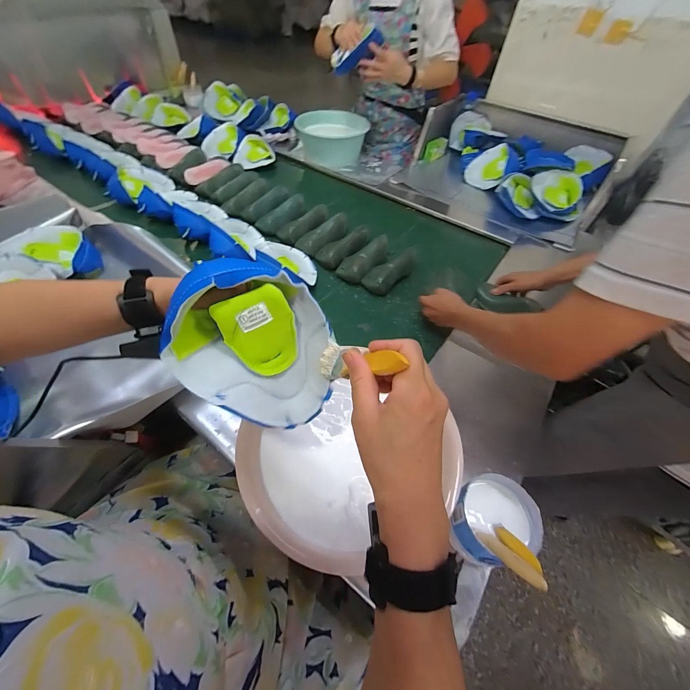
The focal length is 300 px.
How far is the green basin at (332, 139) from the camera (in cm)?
132.5
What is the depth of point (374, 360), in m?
0.274
